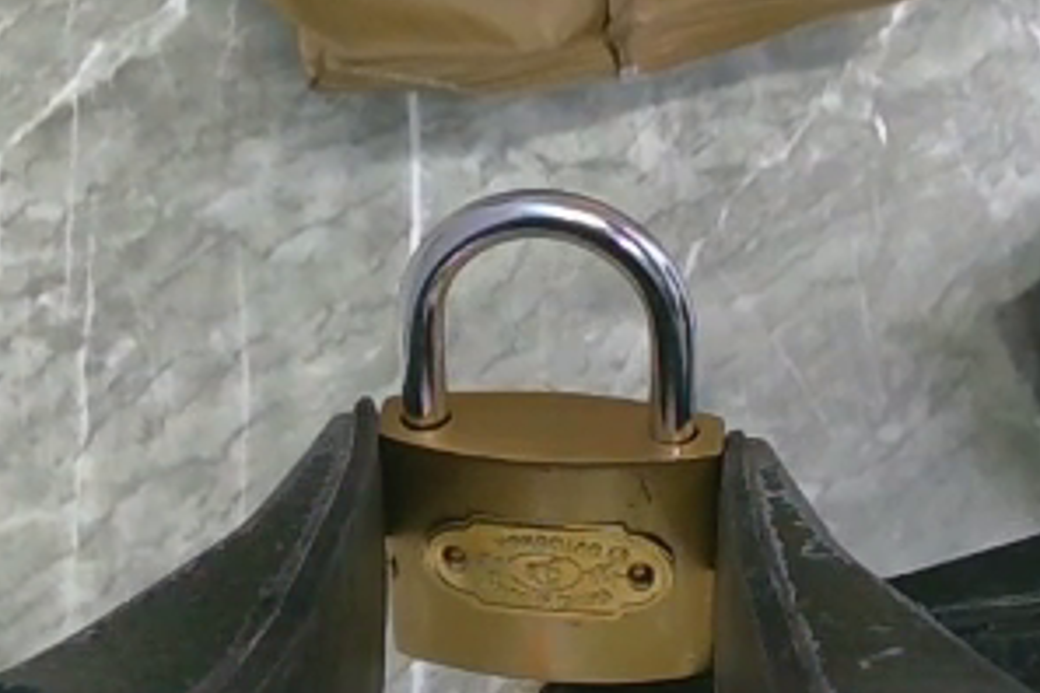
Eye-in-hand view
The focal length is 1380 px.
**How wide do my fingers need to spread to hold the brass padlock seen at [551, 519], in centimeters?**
3.5 cm.

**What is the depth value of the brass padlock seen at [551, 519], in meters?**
0.141 m.

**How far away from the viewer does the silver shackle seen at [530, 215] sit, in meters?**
0.134 m.

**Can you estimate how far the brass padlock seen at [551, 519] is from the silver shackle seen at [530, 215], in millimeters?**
32 mm.

